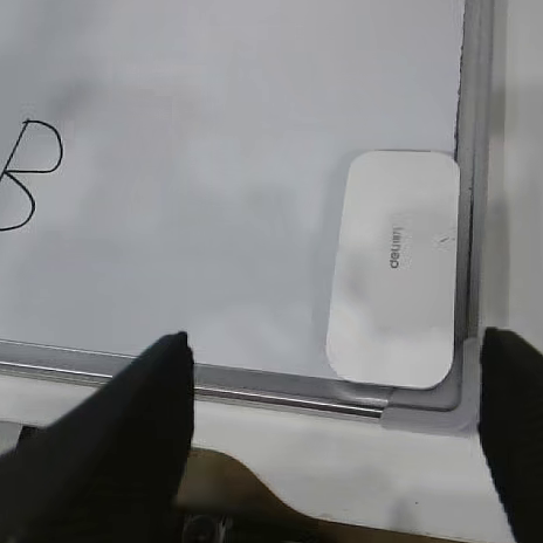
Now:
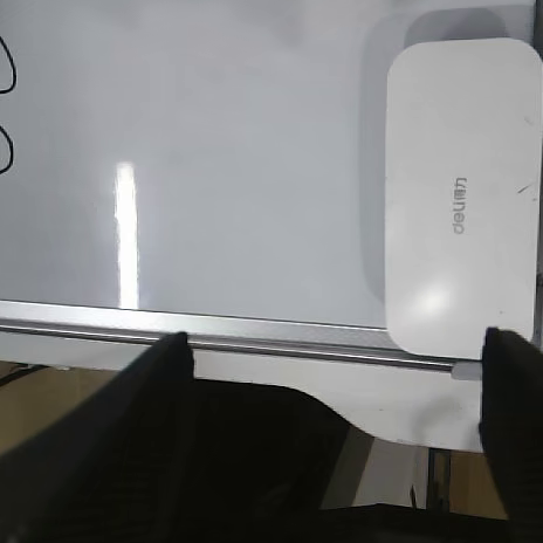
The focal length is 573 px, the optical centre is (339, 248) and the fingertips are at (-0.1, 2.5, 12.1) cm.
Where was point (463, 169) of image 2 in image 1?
[400, 220]
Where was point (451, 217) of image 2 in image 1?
[389, 254]
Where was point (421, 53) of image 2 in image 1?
[373, 157]
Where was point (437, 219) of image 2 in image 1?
[377, 256]
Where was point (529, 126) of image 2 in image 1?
[448, 201]
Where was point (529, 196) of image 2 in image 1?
[449, 245]
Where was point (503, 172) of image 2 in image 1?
[429, 227]
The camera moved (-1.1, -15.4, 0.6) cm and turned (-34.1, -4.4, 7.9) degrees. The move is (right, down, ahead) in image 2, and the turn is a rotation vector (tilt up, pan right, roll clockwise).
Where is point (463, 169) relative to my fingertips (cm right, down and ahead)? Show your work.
Match in image 1: (400, 220)
Lens distortion: small
Without the rotation = (400, 220) rotated by (34.1, 4.4, -7.9) degrees = (434, -200)
Shift in y = -200 − 169 = -369 px
Pixels from centre = -200 − 248 = -448 px
Depth = (focal length × move down − pixels from centre × move ahead) ÷ shift = (573 × (-15.4) − (-448) × 0.6) ÷ (-369) = (-8824.2 − (-268.8)) ÷ (-369) = -8555.4 ÷ (-369) = 23.2 cm
Right of the camera = (x − centre x) × depth ÷ focal length = (463 − 339) × 23.2 ÷ 573 = 5.0 cm
Down from the camera = (y − centre y) × depth ÷ focal length = (169 − 248) × 23.2 ÷ 573 = -3.2 cm
Offset = (right, down, depth) − fingertips = (5.0, -3.2, 23.2) − (-0.1, 2.5, 12.1) = (5.1, -5.7, 11.1) cm
Would the fingertips close on that exact spot? no
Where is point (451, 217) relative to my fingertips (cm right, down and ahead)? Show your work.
Match in image 1: (389, 254)
Lens distortion: small
Without the rotation = (389, 254) rotated by (34.1, 4.4, -7.9) degrees = (423, -145)
Shift in y = -145 − 217 = -362 px
Pixels from centre = -145 − 248 = -393 px
Depth = (focal length × move down − pixels from centre × move ahead) ÷ shift = (573 × (-15.4) − (-393) × 0.6) ÷ (-362) = (-8824.2 − (-235.8)) ÷ (-362) = -8588.4 ÷ (-362) = 23.7 cm
Right of the camera = (x − centre x) × depth ÷ focal length = (451 − 339) × 23.7 ÷ 573 = 4.6 cm
Down from the camera = (y − centre y) × depth ÷ focal length = (217 − 248) × 23.7 ÷ 573 = -1.3 cm
Offset = (right, down, depth) − fingertips = (4.6, -1.3, 23.7) − (-0.1, 2.5, 12.1) = (4.7, -3.8, 11.6) cm
Would the fingertips close on that exact spot? no
